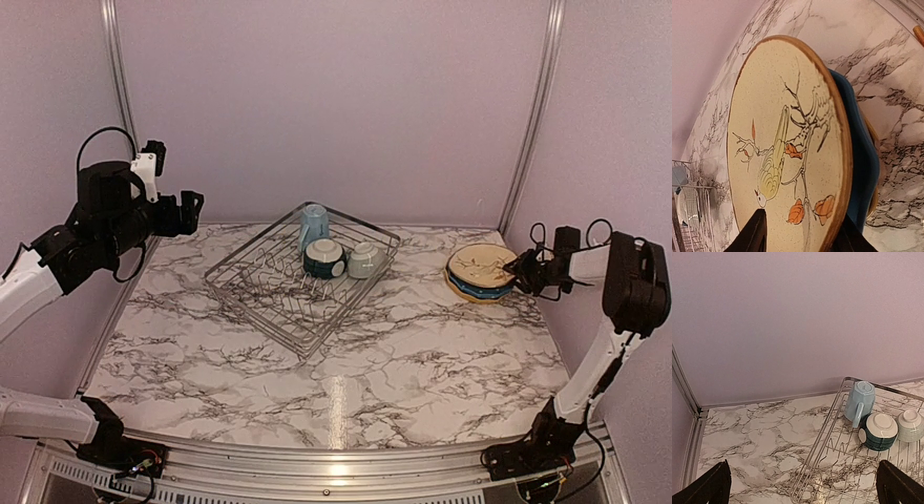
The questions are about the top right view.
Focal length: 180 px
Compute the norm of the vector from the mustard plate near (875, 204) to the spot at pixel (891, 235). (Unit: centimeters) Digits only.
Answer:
4.6
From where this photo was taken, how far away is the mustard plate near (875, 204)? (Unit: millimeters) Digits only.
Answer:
114
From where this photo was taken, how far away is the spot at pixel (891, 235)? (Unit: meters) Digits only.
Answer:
0.121
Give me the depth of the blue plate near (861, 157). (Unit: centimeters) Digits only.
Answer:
9.1
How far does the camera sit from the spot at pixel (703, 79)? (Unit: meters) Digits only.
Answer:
0.384
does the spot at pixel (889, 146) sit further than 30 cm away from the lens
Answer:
No.
